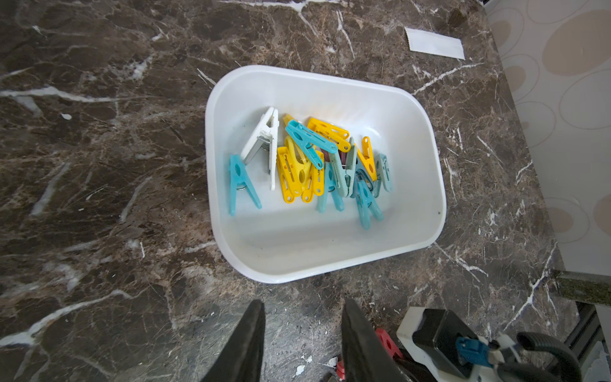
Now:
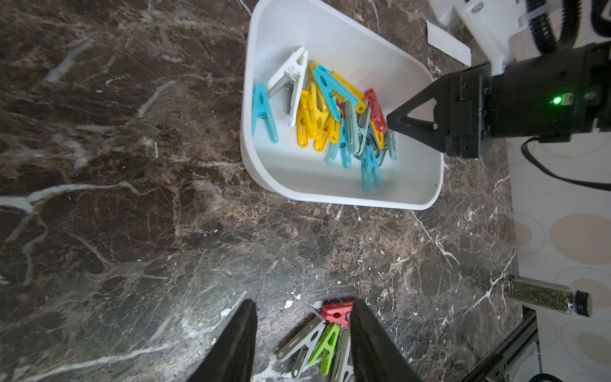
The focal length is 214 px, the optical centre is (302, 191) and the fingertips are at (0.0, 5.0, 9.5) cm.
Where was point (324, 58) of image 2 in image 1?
[300, 107]
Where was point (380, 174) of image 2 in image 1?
[378, 207]
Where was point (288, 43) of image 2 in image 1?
[257, 106]
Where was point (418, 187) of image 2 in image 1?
[421, 216]
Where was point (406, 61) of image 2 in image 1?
[384, 93]
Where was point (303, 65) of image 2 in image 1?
[274, 126]
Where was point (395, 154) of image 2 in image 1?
[389, 184]
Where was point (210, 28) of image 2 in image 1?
[179, 113]
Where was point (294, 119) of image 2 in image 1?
[274, 182]
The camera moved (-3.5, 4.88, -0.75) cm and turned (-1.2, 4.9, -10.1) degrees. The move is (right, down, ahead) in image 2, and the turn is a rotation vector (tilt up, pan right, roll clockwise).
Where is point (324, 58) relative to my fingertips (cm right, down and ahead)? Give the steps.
Match in image 1: (300, 107)
Lens distortion: small, but non-square pixels can throw off triangulation
Depth by eye ~ 24.1 cm
Right of the camera ~ 2.6 cm
Down from the camera ~ -14.0 cm
From the fingertips = (right, down, depth) - fingertips = (2.6, -14.0, 24.1) - (0.0, 5.0, 9.5) = (2.6, -19.0, 14.6) cm
Between the fingers? no
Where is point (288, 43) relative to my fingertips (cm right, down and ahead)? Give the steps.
Match in image 1: (257, 106)
Lens distortion: small, but non-square pixels can throw off triangulation
Depth by eye ~ 21.9 cm
Right of the camera ~ -1.4 cm
Down from the camera ~ -14.2 cm
From the fingertips = (right, down, depth) - fingertips = (-1.4, -14.2, 21.9) - (0.0, 5.0, 9.5) = (-1.4, -19.2, 12.4) cm
Between the fingers? no
